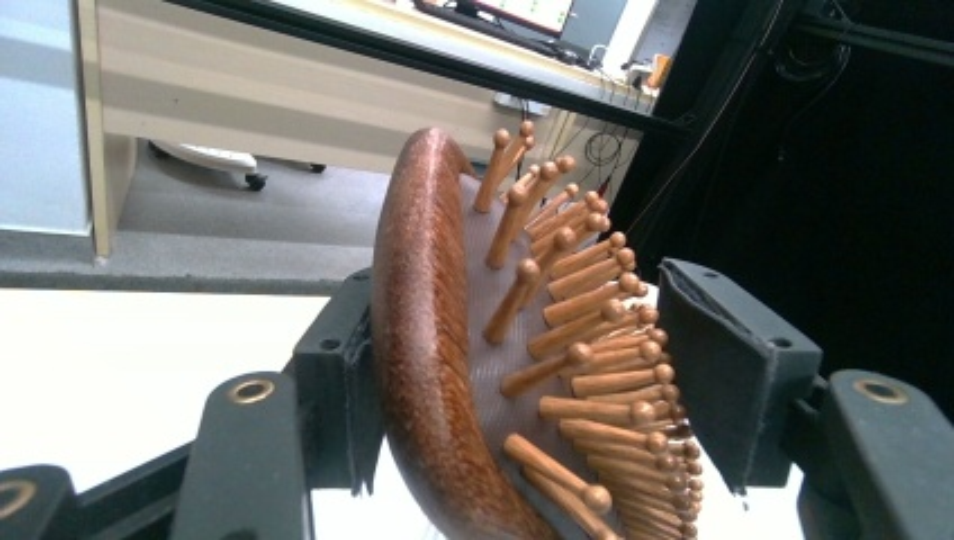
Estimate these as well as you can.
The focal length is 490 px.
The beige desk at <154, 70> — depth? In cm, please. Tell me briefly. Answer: 102.2 centimeters, roughly.
